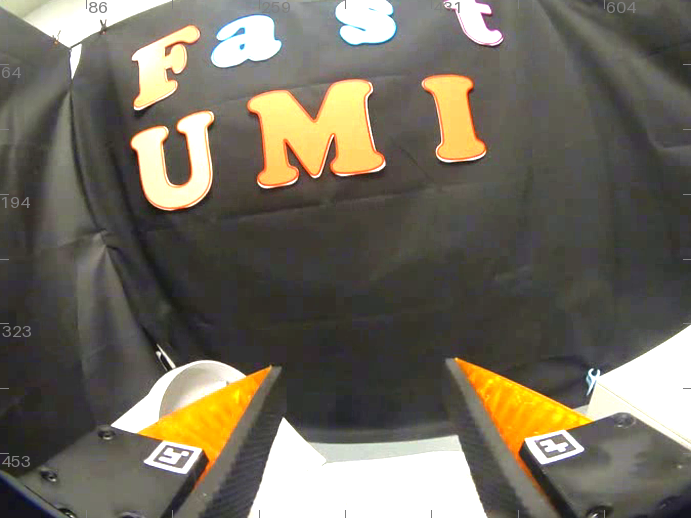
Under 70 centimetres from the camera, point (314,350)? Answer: no
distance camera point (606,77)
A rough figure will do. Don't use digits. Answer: eighty-one centimetres
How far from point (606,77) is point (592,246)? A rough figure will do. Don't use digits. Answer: seventy-nine centimetres
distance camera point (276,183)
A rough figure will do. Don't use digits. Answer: ninety-five centimetres
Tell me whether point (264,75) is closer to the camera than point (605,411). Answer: no
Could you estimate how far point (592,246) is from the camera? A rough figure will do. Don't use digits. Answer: ninety-eight centimetres
